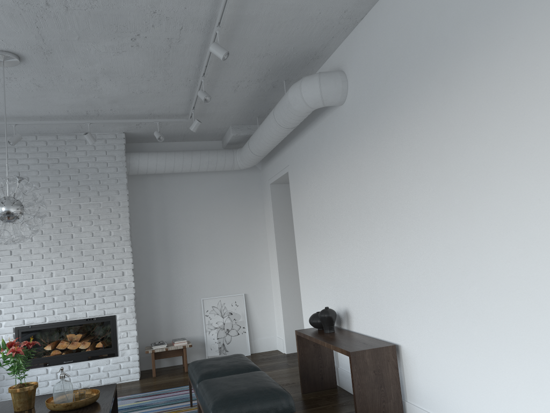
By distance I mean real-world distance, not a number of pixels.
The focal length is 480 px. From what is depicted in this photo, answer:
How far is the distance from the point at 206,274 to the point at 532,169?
5328mm

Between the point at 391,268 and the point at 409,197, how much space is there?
634mm

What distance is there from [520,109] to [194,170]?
500cm

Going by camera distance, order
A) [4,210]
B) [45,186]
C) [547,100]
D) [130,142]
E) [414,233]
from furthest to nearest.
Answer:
1. [130,142]
2. [45,186]
3. [4,210]
4. [414,233]
5. [547,100]

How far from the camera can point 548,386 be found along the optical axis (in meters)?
2.32

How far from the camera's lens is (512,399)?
2554 mm

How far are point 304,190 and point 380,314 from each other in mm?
2011

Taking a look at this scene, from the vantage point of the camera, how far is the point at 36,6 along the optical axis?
3.26 metres

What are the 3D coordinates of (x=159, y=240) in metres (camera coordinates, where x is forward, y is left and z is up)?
(6.88, 1.67, -0.49)

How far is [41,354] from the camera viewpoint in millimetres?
5785

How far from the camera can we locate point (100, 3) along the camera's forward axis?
3300 millimetres

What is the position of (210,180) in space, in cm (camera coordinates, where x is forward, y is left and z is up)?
(719, 97, 39)

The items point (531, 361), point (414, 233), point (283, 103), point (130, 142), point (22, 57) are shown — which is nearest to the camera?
point (531, 361)

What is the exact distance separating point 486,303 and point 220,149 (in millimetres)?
4829

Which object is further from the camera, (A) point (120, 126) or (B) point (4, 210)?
(A) point (120, 126)

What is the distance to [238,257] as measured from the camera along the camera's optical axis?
7.15m

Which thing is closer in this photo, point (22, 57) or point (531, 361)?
point (531, 361)

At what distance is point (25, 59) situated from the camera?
4.02 metres

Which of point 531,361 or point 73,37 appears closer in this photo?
point 531,361

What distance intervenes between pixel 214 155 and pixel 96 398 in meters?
3.88

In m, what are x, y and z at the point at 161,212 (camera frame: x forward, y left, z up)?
(6.95, 1.65, -0.09)

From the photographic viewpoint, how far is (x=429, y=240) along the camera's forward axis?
10.5 ft

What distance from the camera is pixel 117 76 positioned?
456 centimetres
